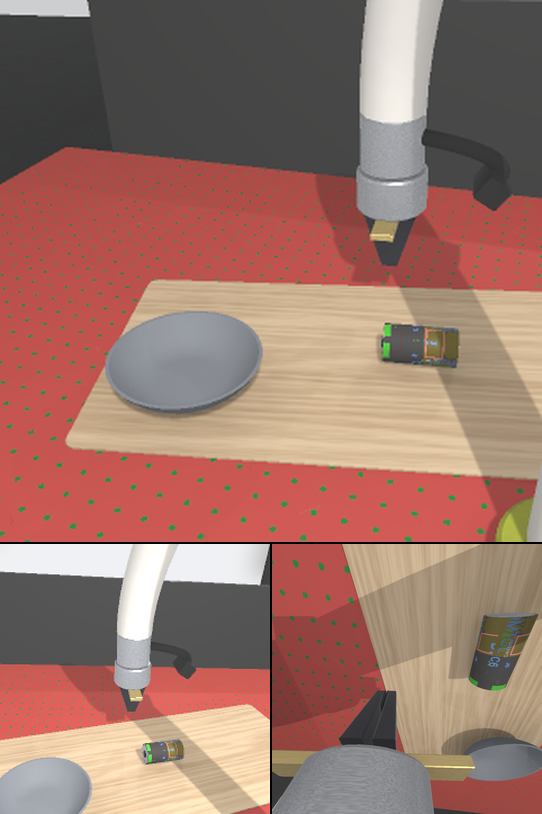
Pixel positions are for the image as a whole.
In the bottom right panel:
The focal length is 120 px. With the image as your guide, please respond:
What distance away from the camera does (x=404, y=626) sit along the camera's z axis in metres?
0.114

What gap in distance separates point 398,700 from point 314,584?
0.481 feet

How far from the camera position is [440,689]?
15.2 cm

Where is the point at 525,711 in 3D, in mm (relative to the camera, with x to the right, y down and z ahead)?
(165, 45, 163)

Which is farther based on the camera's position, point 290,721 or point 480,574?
point 290,721

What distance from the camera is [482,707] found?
16.4cm

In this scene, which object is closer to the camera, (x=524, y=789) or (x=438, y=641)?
(x=438, y=641)

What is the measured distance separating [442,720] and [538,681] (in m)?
0.126

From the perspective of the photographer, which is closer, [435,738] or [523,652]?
[523,652]

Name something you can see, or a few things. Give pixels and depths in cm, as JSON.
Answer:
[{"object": "battery", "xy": [499, 648], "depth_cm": 9.0}, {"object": "bowl", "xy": [503, 759], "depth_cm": 22.1}]

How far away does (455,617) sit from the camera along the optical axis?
10.8 centimetres

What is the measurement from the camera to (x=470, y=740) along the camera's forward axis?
0.680 feet

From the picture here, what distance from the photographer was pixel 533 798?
342 millimetres

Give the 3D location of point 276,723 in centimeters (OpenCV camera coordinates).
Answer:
(-24.3, 8.4, 22.0)

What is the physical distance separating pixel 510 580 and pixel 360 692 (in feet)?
0.625

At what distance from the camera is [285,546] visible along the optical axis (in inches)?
3.56

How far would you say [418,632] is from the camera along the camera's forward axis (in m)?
0.116

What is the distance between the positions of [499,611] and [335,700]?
0.729 ft
